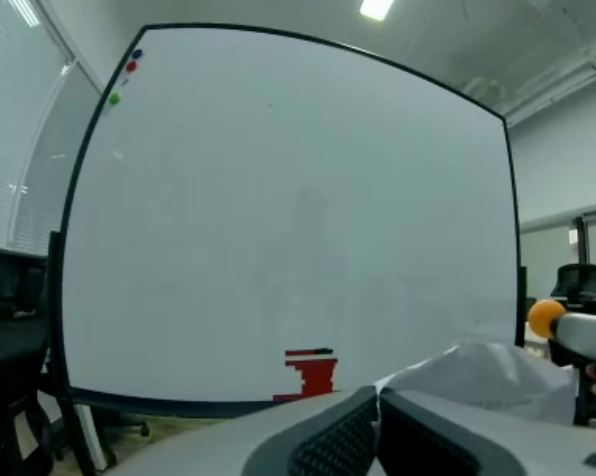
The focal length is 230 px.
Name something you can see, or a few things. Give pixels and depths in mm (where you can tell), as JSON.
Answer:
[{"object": "magnet", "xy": [543, 317], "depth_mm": 98}, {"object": "sheet", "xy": [498, 378]}]

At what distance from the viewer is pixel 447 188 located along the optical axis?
535mm

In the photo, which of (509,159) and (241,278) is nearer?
(241,278)

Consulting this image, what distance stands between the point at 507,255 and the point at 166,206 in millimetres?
885

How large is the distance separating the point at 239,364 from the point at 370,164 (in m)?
0.50

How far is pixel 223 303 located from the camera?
0.44 metres

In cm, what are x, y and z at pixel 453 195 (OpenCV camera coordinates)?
(40.0, -12.6, 53.4)

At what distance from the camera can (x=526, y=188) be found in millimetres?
1715

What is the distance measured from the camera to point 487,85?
75.47 inches

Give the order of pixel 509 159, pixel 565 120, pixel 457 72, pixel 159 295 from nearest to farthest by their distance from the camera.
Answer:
pixel 159 295 → pixel 509 159 → pixel 565 120 → pixel 457 72

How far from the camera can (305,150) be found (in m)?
0.51

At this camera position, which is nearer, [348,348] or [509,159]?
[348,348]

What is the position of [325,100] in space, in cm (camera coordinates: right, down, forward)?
(5.0, -33.1, 54.2)

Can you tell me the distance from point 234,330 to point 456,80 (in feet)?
10.96

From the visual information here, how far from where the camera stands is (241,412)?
1.322 ft

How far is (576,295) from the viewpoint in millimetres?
607

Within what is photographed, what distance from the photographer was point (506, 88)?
1.73m

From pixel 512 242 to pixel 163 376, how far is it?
3.185ft
